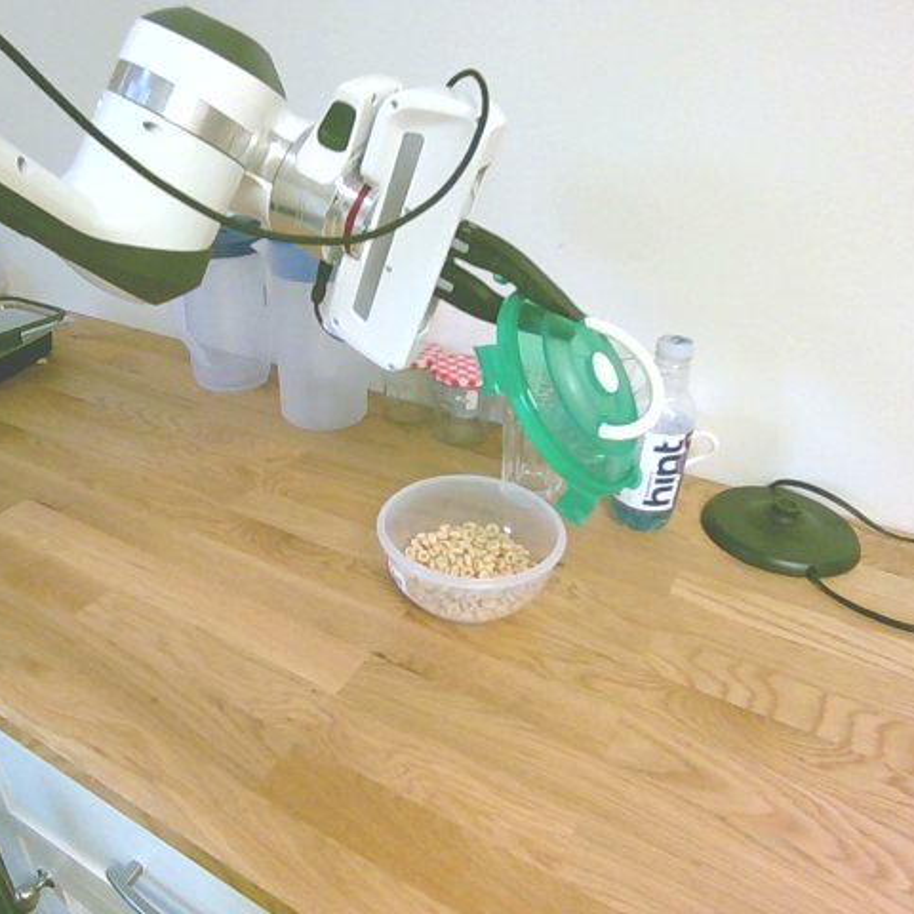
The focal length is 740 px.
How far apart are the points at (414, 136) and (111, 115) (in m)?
0.18
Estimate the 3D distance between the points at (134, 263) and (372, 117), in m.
0.17
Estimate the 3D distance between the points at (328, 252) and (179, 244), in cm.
11.5
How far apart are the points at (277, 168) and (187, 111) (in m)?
0.09
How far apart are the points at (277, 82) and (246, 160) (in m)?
0.06
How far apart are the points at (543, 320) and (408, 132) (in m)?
0.15
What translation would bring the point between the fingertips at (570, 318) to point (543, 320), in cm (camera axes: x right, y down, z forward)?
-1.8, 0.2, -0.2
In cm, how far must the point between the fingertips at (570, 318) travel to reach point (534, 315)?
2.5
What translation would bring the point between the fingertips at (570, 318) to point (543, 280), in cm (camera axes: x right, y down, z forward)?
-1.8, -2.5, -0.2
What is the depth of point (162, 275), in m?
0.46
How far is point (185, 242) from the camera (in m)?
0.46
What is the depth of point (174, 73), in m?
0.42
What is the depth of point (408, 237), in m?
0.50
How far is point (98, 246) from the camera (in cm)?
43.0
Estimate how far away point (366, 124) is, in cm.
46.8
